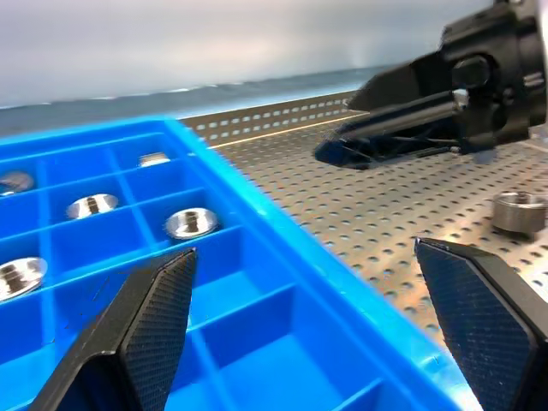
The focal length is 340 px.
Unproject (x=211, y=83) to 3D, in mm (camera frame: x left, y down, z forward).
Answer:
(122, -237, 643)

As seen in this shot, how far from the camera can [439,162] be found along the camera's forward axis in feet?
1.340

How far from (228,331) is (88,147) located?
0.218 meters

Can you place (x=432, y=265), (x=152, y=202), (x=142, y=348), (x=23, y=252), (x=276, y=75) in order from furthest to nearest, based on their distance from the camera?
1. (x=276, y=75)
2. (x=152, y=202)
3. (x=23, y=252)
4. (x=432, y=265)
5. (x=142, y=348)

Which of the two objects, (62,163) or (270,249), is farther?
(62,163)

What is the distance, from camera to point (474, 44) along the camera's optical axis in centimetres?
16.0

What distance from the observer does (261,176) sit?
36.2cm

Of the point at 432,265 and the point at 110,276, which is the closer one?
the point at 432,265

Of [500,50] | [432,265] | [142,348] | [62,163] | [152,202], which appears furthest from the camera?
[62,163]

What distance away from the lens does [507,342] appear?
0.064 metres

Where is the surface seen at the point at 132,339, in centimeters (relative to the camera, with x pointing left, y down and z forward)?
(2.7, 2.5, 6.2)

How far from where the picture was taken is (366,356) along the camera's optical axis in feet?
0.423

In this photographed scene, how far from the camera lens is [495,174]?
15.18 inches

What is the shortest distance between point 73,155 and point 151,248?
0.152 metres

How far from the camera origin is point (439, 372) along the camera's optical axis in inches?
4.28

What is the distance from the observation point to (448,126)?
16.5 cm

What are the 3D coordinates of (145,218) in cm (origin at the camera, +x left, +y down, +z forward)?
(8.7, 0.8, 22.7)

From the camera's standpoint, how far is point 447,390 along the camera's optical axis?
0.104 meters

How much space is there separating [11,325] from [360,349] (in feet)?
0.517

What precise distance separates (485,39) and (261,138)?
1.113ft

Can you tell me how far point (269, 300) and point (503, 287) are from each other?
0.351ft

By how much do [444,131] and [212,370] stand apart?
15.1cm

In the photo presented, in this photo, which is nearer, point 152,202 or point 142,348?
point 142,348
